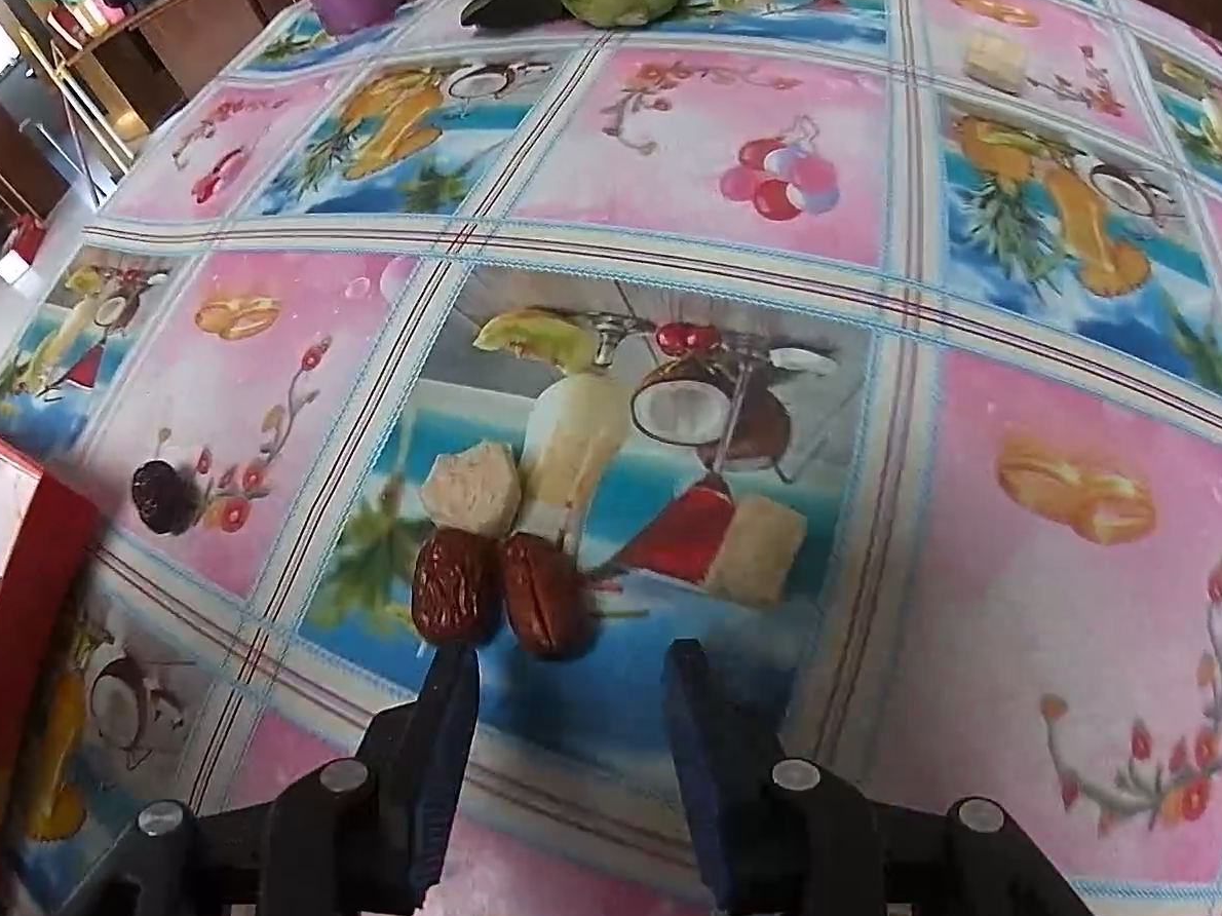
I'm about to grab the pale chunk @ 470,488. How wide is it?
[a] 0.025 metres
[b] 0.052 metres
a
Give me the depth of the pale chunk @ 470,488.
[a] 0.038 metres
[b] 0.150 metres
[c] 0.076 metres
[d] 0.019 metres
b
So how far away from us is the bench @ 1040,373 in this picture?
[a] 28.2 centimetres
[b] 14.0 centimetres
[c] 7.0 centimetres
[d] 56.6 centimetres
b
